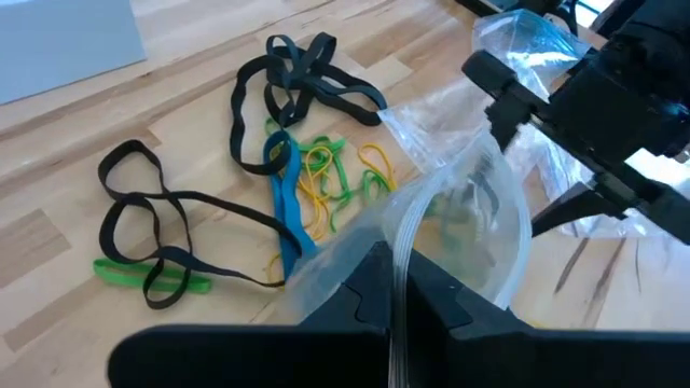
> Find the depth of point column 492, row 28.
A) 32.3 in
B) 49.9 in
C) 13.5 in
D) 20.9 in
D) 20.9 in
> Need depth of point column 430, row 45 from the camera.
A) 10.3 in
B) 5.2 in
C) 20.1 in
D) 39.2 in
C) 20.1 in
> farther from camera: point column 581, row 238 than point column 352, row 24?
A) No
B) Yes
A) No
